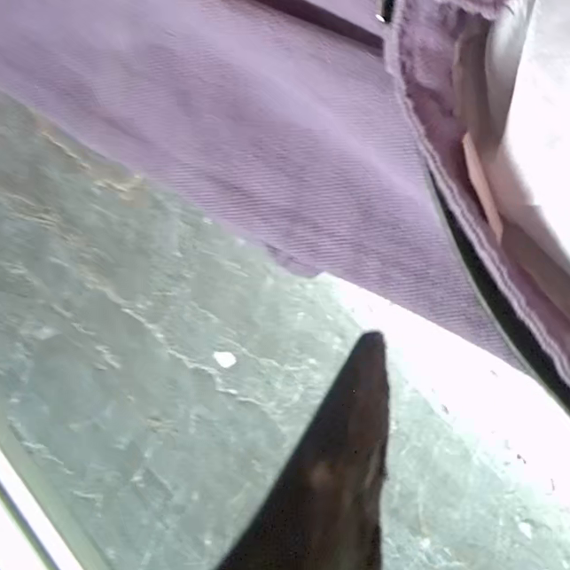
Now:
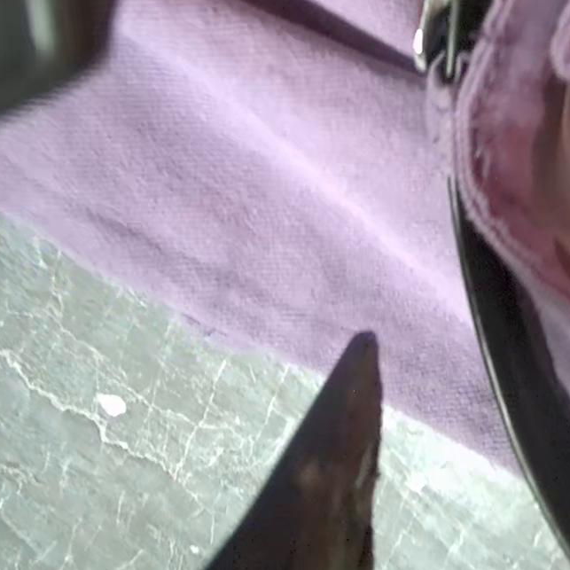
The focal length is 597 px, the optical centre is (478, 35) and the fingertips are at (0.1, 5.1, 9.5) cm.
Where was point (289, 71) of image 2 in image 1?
[322, 56]
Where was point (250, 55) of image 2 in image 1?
[298, 48]
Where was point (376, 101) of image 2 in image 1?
[374, 71]
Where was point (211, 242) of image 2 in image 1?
[283, 191]
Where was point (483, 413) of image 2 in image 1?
[477, 313]
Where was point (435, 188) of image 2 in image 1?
[405, 117]
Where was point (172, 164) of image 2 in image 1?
[257, 141]
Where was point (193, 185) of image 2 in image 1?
[270, 153]
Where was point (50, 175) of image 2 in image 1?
[186, 153]
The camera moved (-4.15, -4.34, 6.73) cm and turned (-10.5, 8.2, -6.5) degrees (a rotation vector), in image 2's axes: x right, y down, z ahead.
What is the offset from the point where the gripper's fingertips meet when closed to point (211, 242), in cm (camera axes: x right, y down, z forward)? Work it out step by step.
Same point in image 1: (283, 191)
Lens distortion: small
With the camera's turn undone = (283, 191) rotated by (10.5, -8.2, 6.5) degrees = (179, 56)
Parallax in y = 56 − 242 = -186 px
Pixels from centre = 56 − 35 = 21 px
Depth = (focal length × move down − pixels from centre × move ahead) / parallax = (597 × (-4.34) − 21 × 6.73) / (-186) = (-2590.98 − 141.33) / (-186) = -2732.31 / (-186) = 14.7 cm
Right of the camera ≈ -6.6 cm
Down from the camera ≈ 4.7 cm
From the fingertips = (right, down, depth) − fingertips = (-6.6, 4.7, 14.7) − (0.1, 5.1, 9.5) = (-6.7, -0.4, 5.2) cm
Would the fingertips close on that exact spot? no
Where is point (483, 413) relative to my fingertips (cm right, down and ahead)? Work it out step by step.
Same point in image 1: (477, 313)
Lens distortion: small
With the camera's turn undone = (477, 313) rotated by (10.5, -8.2, 6.5) degrees = (370, 185)
Parallax in y = 185 − 413 = -228 px
Pixels from centre = 185 − 35 = 150 px
Depth = (focal length × move down − pixels from centre × move ahead) / parallax = (597 × (-4.34) − 150 × 6.73) / (-228) = (-2590.98 − 1009.5) / (-228) = -3600.48 / (-228) = 15.8 cm
Right of the camera ≈ 0.1 cm
Down from the camera ≈ 9.3 cm
From the fingertips = (right, down, depth) − fingertips = (0.1, 9.3, 15.8) − (0.1, 5.1, 9.5) = (0.0, 4.2, 6.3) cm
Would the fingertips close on that exact spot? no
